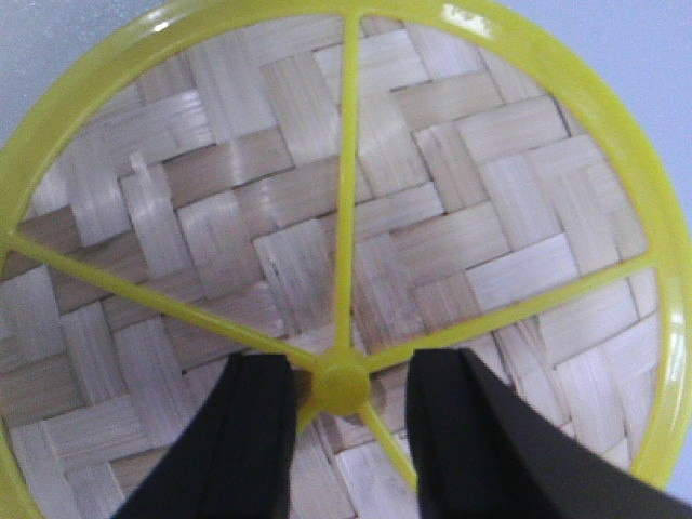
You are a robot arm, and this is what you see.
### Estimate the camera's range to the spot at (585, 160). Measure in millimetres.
154 mm

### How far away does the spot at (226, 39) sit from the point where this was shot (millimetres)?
146 mm

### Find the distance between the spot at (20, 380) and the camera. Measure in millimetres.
146 mm

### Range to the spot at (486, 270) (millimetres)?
142 mm

